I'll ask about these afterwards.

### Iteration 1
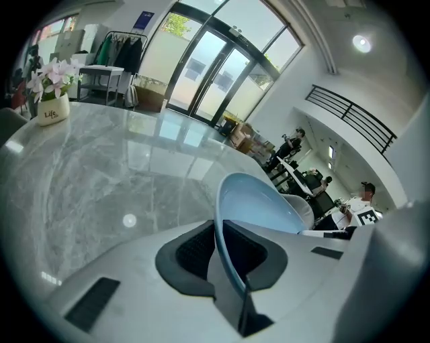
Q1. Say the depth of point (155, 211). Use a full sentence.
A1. The depth of point (155, 211) is 15.7 cm.

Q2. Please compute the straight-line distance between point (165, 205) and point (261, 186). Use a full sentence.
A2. The real-world distance between point (165, 205) and point (261, 186) is approximately 18.3 cm.

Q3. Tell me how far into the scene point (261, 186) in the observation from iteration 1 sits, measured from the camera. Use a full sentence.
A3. Point (261, 186) in the observation from iteration 1 lies at roughly 17.8 cm from the camera.


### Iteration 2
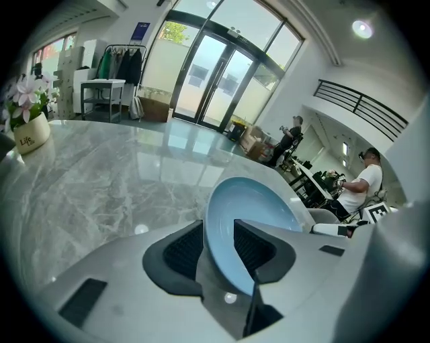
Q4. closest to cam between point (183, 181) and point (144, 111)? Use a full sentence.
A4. Depth-wise, of point (183, 181) and point (144, 111), the nearer is point (183, 181).

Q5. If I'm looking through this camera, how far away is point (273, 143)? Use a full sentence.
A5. Point (273, 143) appears at a camera distance of 301.2 cm.

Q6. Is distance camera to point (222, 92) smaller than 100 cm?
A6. no

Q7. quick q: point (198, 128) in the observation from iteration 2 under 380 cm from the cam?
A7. yes

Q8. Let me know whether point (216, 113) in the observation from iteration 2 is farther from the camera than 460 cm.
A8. no

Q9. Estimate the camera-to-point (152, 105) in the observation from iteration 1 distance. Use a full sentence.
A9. Point (152, 105) in the observation from iteration 1 has a depth from the camera of 179.1 cm.

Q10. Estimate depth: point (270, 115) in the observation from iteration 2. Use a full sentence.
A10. Point (270, 115) in the observation from iteration 2 is at a depth of 267.7 cm.

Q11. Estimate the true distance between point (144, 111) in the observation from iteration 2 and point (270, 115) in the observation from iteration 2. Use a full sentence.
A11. The vector from point (144, 111) in the observation from iteration 2 to point (270, 115) in the observation from iteration 2 has a length of 338.5 cm.

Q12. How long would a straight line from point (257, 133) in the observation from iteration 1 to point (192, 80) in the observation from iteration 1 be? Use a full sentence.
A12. The vector from point (257, 133) in the observation from iteration 1 to point (192, 80) in the observation from iteration 1 has a length of 239.2 cm.

